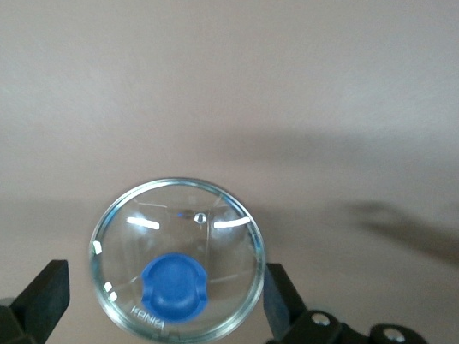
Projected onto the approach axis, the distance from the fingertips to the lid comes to 11.6cm.
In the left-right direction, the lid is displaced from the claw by 0.2cm right.
